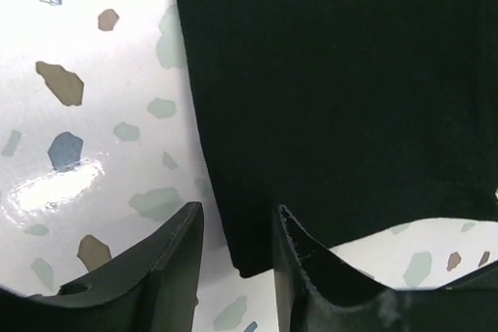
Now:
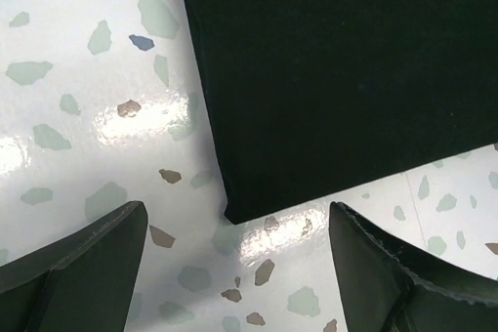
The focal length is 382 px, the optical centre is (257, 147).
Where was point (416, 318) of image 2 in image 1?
on the gripper
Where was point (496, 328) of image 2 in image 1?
on the gripper
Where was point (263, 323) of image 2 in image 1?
out of view
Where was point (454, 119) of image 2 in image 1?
out of view
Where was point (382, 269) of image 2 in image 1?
on the gripper
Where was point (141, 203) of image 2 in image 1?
on the gripper
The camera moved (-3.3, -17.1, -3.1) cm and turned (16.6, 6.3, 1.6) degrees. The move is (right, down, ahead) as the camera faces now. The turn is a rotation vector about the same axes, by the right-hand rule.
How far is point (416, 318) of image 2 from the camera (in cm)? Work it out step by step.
Same point in image 1: it moves with the camera, so can't triangulate
Estimated depth ~ 7.0 cm
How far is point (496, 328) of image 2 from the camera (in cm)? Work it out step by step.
Same point in image 1: it moves with the camera, so can't triangulate
Estimated depth ~ 4.8 cm
